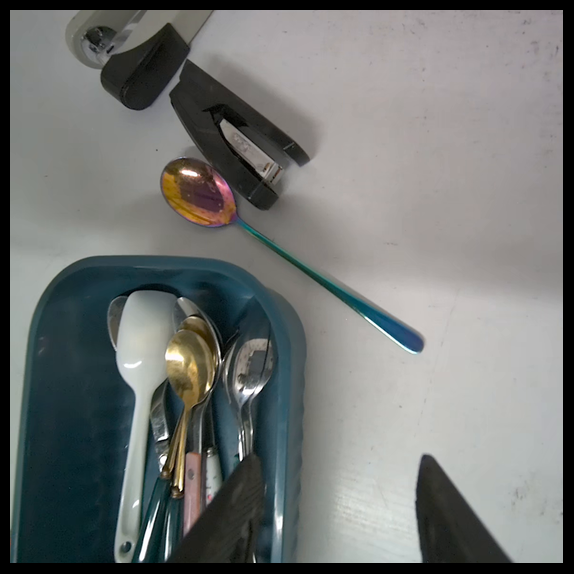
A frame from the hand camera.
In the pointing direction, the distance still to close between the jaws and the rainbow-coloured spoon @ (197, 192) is 161mm.
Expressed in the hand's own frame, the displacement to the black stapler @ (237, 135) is 60mm to the left, 79mm up and 166mm forward.
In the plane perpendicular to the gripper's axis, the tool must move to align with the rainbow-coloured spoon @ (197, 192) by 90mm to the left and 46mm up.
